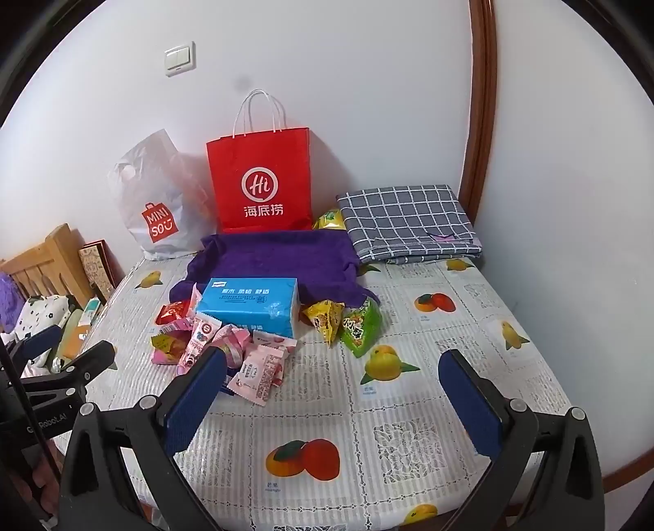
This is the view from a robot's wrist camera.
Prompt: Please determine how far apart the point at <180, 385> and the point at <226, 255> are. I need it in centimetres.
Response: 54.6 centimetres

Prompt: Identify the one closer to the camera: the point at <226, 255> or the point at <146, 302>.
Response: The point at <146, 302>

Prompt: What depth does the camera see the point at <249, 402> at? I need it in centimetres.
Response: 28.7 centimetres

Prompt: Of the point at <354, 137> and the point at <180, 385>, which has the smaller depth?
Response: The point at <180, 385>

